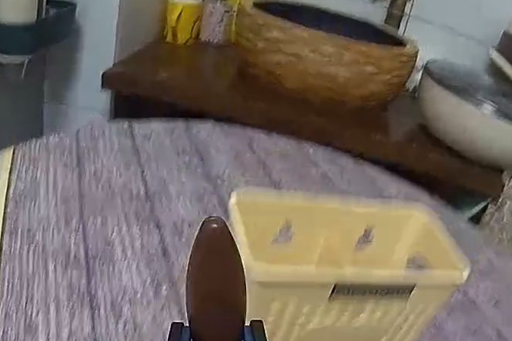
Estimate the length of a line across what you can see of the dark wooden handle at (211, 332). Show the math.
Actual size ≈ 1.3 cm
Opposite edges: (191, 332), (241, 332)
Size in the image = 241 − 191 = 50 px
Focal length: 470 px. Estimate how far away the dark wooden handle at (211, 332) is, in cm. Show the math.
Distance from the camera = focal length × actual size / size in the image = 470 × 1.3 / 50 = 12.2 cm
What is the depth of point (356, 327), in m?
0.265
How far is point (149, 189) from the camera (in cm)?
54.0
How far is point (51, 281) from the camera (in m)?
0.398
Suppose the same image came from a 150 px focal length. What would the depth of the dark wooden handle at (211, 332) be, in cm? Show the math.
Distance from the camera = focal length × actual size / size in the image = 150 × 1.3 / 50 = 3.9 cm
